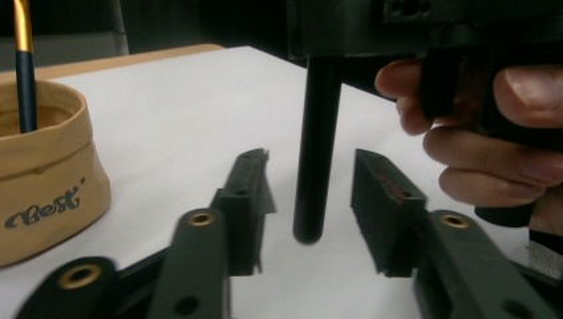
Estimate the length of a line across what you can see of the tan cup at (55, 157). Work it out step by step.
Physical size: about 9.5 cm
Endpoints: (55, 84), (55, 243)
Size in the image = 243 - 84 = 159 px
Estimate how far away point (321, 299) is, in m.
0.173
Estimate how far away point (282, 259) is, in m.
0.191
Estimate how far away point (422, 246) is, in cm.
6.7
